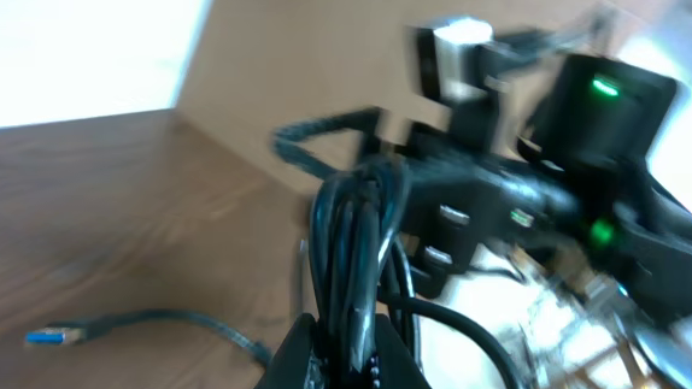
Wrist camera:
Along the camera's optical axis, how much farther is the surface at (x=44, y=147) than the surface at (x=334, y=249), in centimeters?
55.2
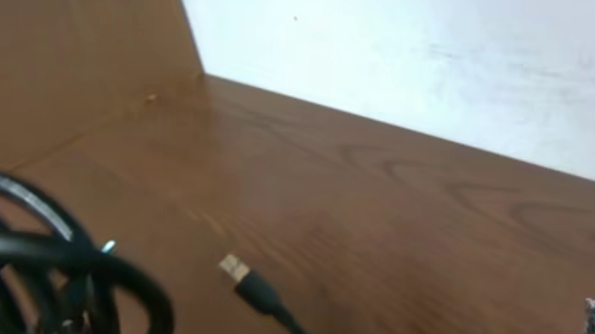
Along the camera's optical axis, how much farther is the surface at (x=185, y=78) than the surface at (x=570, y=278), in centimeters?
64.9
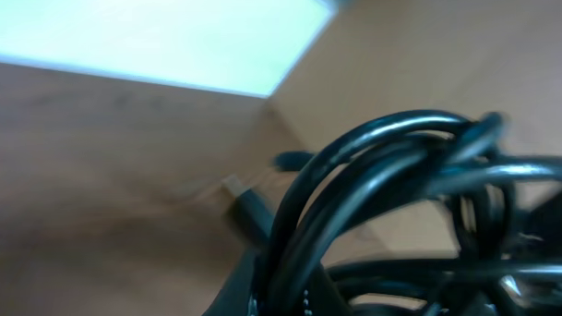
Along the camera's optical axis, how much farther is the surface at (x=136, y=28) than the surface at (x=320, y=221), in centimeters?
50.5
